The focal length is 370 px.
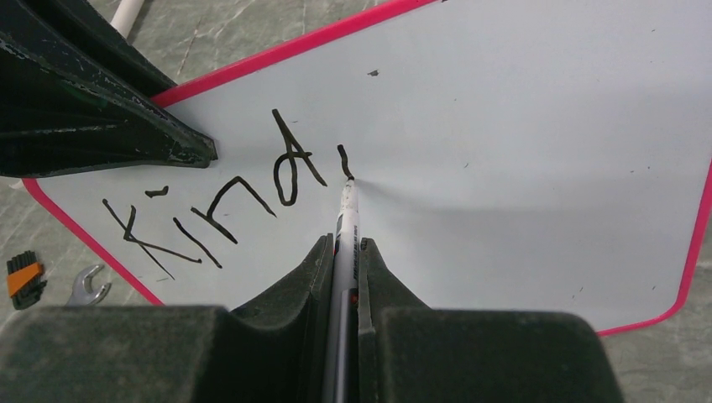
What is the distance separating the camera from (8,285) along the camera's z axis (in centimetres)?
47.1

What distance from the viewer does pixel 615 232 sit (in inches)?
8.55

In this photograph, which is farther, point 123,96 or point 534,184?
point 534,184

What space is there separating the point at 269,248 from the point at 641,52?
21.1 cm

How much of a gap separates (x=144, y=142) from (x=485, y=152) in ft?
0.531

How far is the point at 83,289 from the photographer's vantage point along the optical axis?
0.442 meters

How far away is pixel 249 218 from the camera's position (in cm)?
20.6

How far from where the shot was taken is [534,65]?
162 mm

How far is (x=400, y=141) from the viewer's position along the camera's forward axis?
18.1 cm

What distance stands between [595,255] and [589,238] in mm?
16

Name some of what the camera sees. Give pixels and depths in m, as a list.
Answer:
- white marker (345, 210): 0.164 m
- short new stroke (343, 161): 0.186 m

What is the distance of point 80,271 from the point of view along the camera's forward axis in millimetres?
458

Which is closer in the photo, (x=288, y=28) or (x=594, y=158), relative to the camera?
(x=594, y=158)

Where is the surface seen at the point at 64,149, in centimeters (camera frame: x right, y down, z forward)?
(-12.6, -2.1, 15.2)

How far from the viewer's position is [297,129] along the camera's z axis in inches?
6.91

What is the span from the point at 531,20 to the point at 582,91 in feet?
0.143

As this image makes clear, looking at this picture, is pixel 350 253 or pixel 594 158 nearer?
pixel 350 253

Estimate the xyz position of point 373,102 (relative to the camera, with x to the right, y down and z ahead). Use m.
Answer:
(0.005, -0.045, 0.169)
